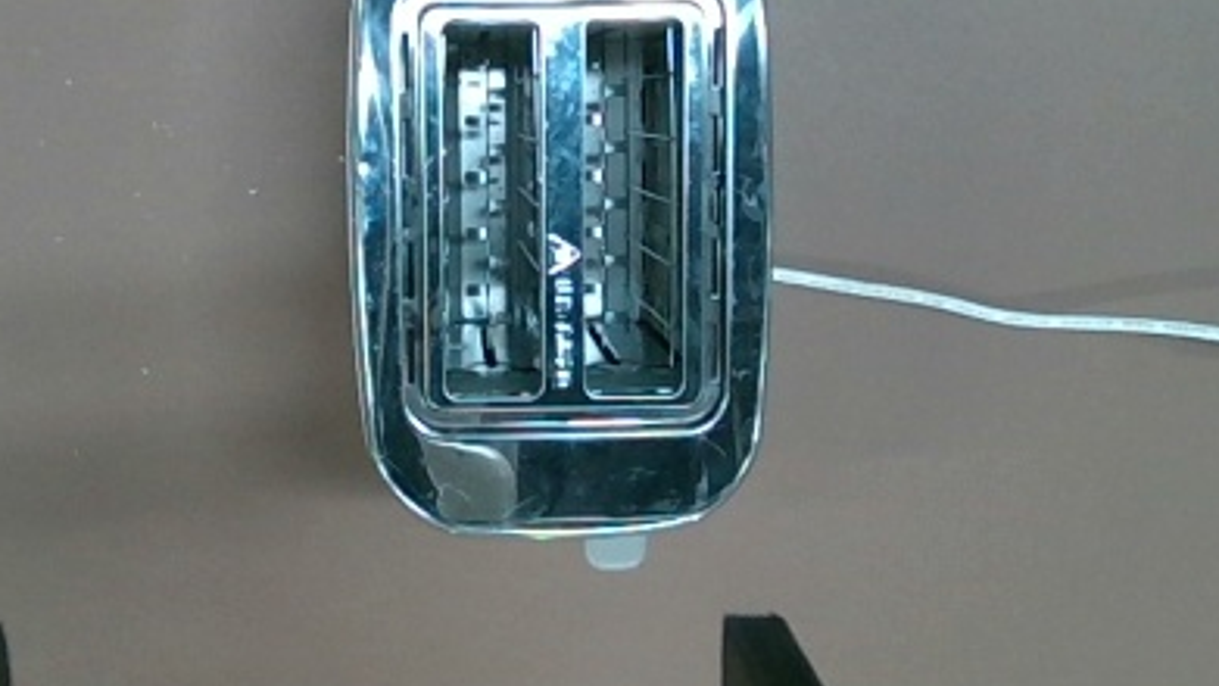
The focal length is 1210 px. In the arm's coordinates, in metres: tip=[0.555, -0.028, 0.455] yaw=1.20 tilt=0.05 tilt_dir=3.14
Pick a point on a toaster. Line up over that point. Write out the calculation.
Toaster: at (559, 57)
Spot straight below the gripper: (426, 312)
Gap right in the picture: about 0.050 m
Gap up in the picture: about 0.094 m
Picture right, in the arm's axes = (cos(yaw), sin(yaw)) = (cos(1.20), sin(1.20)) = (0.362, 0.932)
Picture up, in the arm's axes = (-sin(yaw), cos(yaw)) = (-0.932, 0.362)
Move = gap right * picture right + gap up * picture up = 0.050 * (0.362, 0.932) + 0.094 * (-0.932, 0.362) = (-0.070, 0.081) m
Target = tip + move = (0.555, -0.028) + (-0.070, 0.081) = (0.485, 0.053) m
Length of the move = sqrt((-0.070)^2 + 0.081^2) = 0.107 m
Lined up before the move (within 0.02 m)? 0.107 >= 0.02, so no
